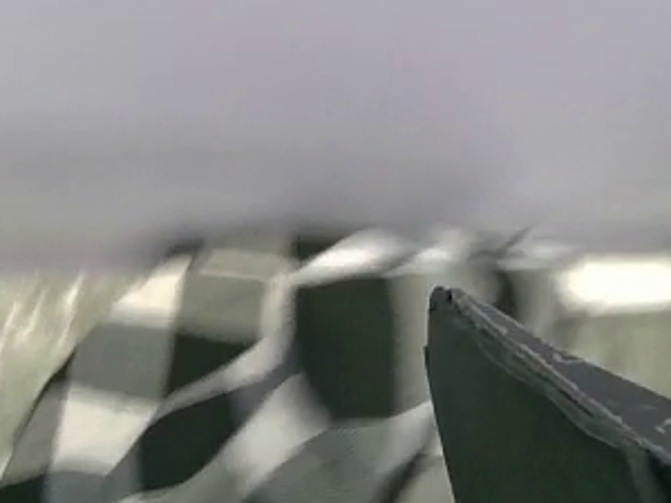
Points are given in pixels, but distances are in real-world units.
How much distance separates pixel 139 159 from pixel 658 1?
20.2 cm

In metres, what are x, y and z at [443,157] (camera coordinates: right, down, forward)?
(0.048, -0.043, 0.405)

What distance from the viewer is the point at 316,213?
41.9 centimetres

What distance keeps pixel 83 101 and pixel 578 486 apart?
23.1 cm

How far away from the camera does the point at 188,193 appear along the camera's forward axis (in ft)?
1.191

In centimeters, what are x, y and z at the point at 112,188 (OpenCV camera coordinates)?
(-8.9, -2.5, 34.0)

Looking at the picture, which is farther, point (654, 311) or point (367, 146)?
point (654, 311)

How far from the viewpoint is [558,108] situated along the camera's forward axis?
15.51 inches

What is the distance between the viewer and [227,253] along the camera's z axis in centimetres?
40.9

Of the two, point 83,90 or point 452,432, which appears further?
point 83,90

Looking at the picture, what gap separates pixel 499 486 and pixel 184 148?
237mm

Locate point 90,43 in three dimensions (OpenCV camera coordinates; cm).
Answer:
(-7.5, -6.4, 25.8)

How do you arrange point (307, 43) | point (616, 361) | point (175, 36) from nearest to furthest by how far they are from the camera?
point (175, 36)
point (307, 43)
point (616, 361)

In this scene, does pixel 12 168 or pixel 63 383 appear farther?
pixel 63 383

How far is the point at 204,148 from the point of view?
336 mm

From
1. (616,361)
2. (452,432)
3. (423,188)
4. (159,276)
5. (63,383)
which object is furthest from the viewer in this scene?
(616,361)

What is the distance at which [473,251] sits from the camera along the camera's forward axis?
0.507 metres

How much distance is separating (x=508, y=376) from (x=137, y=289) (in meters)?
0.303

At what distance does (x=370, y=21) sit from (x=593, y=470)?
0.736ft

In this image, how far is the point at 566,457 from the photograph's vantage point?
97 mm

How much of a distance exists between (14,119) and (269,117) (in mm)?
96

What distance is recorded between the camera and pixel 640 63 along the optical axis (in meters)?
0.379

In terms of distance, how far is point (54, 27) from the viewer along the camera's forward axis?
0.810ft
